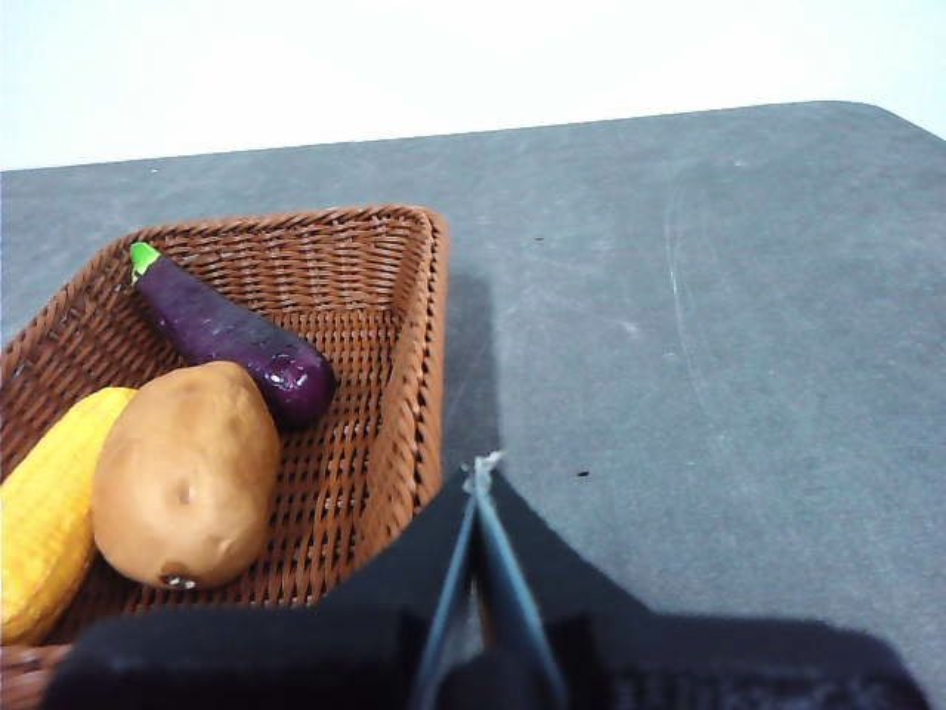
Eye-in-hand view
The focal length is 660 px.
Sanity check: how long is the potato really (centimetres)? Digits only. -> 8.2
